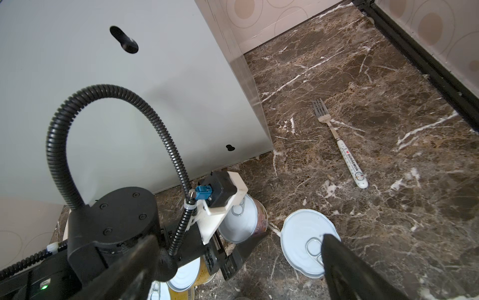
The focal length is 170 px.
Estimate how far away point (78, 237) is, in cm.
12.8
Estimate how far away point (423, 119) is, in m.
0.271
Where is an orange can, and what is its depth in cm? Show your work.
Pixel: (305, 241)
Opposite edges: (294, 268), (320, 213)
Apparent size = sqrt((320 - 294)**2 + (268 - 213)**2) = 61 px
True size ~ 7.5 cm
Depth = focal length * true size / apparent size = 170 * 7.5 / 61 = 20.9 cm
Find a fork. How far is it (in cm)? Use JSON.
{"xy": [339, 145], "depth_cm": 29.6}
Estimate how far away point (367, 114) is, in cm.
31.0
